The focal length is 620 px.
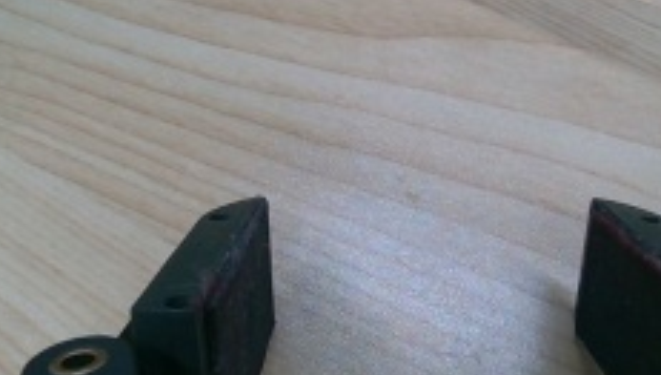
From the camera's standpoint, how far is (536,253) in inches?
4.37

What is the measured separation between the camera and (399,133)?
12.8 cm

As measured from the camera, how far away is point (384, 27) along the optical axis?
14.4 cm

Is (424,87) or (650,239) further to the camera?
(424,87)

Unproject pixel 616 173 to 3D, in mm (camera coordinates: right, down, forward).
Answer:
(57, -3, 120)

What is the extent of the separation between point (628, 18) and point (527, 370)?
0.296 ft

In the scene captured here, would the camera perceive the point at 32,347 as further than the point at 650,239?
Yes

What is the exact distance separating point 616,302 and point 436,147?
0.05 m

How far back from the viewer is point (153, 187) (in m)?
0.12

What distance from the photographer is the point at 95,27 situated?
14.9 centimetres

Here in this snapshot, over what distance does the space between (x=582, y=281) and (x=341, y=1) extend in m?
0.09

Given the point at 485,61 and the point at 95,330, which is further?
the point at 485,61

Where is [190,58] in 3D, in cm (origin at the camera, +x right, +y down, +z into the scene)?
(-3.1, -2.9, 14.2)

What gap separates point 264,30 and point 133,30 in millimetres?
30

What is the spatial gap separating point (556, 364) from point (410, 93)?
0.209 feet

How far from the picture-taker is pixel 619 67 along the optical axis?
0.441ft

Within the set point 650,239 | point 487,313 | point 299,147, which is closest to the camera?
point 650,239

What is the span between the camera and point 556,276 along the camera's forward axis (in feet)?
0.36

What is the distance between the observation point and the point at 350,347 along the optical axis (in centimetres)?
10.4

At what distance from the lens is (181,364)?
0.07m

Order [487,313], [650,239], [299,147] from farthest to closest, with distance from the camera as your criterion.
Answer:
1. [299,147]
2. [487,313]
3. [650,239]

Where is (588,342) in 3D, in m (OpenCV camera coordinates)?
(0.044, 0.026, 0.100)

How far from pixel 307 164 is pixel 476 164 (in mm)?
34
